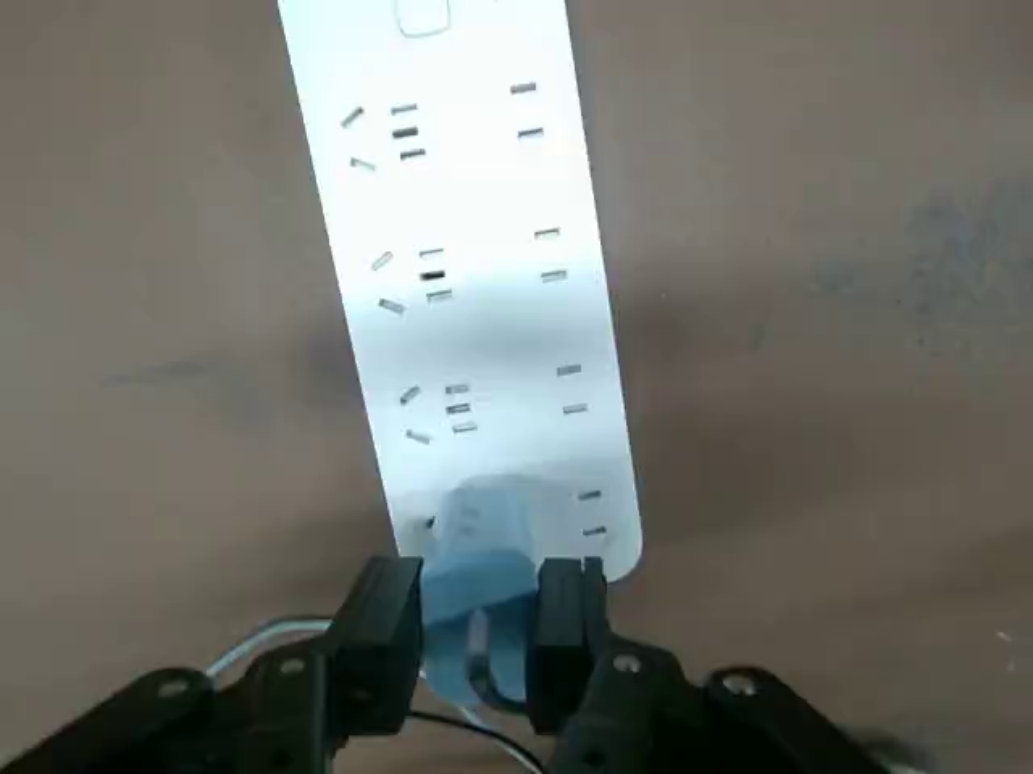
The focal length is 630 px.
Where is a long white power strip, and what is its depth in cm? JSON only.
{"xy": [443, 108], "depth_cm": 18.1}
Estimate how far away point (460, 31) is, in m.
0.178
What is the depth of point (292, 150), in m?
0.202
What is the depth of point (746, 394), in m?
0.221
